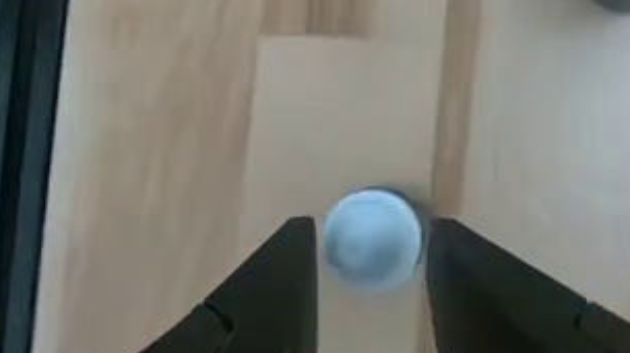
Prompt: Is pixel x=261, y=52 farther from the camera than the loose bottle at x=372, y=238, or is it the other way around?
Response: Probably pixel x=261, y=52.

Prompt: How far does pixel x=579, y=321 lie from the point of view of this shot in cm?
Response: That's 7.2 cm.

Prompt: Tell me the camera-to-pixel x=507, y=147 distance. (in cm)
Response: Its depth is about 14.7 cm.

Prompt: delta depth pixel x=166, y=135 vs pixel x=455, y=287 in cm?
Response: Roughly 7.6 cm farther from the camera.

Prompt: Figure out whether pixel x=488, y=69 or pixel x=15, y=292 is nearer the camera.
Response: That would be pixel x=488, y=69.

